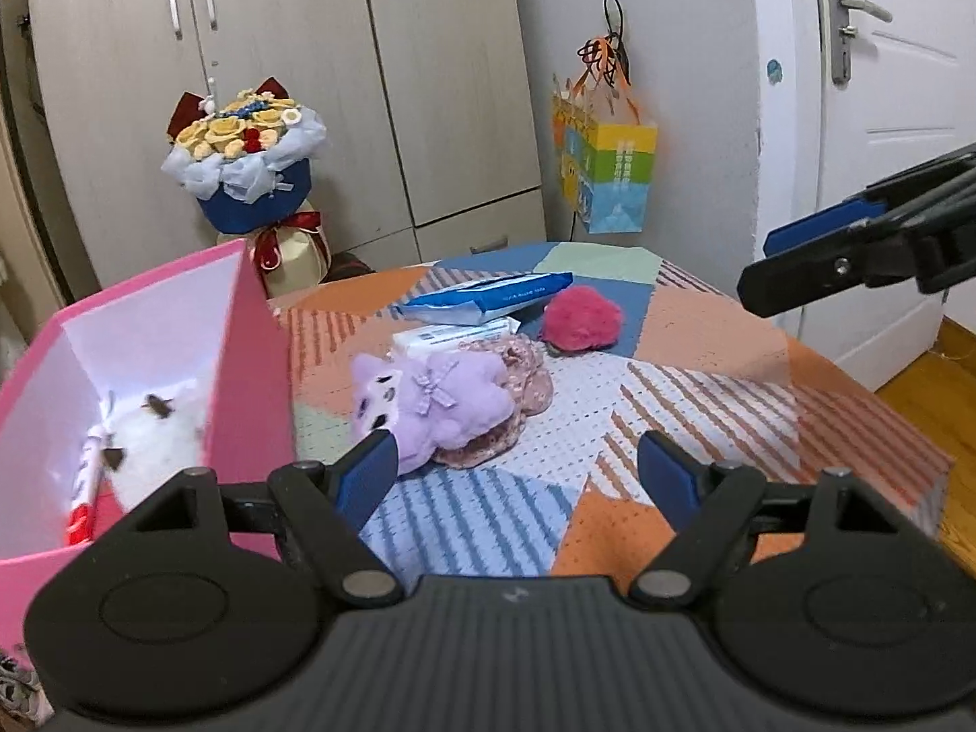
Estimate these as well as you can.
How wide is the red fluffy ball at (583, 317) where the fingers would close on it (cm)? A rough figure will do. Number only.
6

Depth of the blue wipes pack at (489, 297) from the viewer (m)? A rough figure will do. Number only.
0.34

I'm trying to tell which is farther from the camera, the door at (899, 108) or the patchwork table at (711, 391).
door

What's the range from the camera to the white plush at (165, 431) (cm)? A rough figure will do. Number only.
22

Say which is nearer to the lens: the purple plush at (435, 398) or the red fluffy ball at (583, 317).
purple plush

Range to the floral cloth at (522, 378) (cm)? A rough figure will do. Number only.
30

